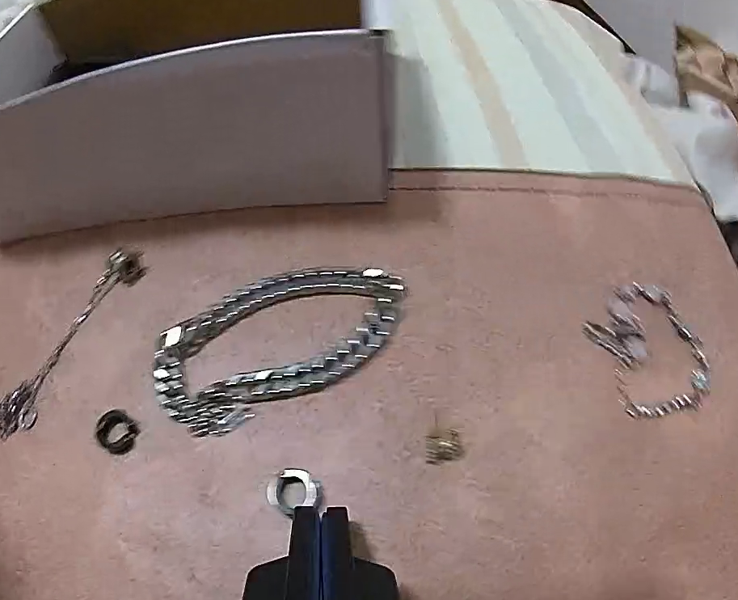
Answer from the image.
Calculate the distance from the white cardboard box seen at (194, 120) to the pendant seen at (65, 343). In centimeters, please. It's about 8.8 centimeters.
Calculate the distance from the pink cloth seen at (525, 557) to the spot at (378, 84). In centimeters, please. It's about 13.5 centimeters.
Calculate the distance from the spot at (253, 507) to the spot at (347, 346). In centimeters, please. It's about 5.3 centimeters.
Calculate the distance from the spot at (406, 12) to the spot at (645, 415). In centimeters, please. It's about 25.5 centimeters.
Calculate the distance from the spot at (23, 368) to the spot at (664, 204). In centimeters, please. It's about 25.8 centimeters.
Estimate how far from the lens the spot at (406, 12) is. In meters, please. Its depth is about 0.268 meters.
